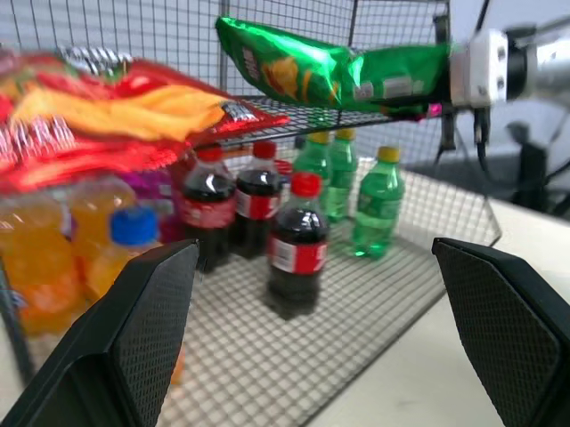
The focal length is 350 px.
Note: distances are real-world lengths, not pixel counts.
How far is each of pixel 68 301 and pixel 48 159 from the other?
0.710 ft

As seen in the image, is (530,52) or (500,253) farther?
(530,52)

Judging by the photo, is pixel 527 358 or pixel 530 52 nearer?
pixel 527 358

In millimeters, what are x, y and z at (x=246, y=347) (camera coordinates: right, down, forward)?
(-39, 128, 337)

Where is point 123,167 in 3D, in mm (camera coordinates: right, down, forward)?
(-68, -20, 145)

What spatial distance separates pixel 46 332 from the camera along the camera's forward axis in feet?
0.99

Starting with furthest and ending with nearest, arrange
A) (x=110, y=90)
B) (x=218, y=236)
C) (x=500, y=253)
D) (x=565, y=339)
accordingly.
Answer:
1. (x=218, y=236)
2. (x=110, y=90)
3. (x=500, y=253)
4. (x=565, y=339)

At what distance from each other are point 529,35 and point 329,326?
0.32m

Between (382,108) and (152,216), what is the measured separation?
23.8 centimetres

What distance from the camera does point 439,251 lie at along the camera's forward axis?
98 millimetres

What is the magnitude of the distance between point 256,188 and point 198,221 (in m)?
0.08

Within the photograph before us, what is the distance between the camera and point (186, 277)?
0.09 meters

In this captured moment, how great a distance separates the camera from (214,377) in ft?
1.00

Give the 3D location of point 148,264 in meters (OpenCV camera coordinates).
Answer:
(-0.030, 0.011, 0.076)

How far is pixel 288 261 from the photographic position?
34.0cm

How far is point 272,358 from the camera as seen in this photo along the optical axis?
0.33 metres

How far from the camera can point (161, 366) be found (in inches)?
2.92

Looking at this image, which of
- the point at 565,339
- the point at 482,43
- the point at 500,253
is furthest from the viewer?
the point at 482,43

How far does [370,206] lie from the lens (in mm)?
447

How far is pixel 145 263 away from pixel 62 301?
0.28 m

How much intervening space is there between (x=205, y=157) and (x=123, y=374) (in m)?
0.33

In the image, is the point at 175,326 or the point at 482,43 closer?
the point at 175,326

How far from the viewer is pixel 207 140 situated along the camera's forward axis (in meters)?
0.17
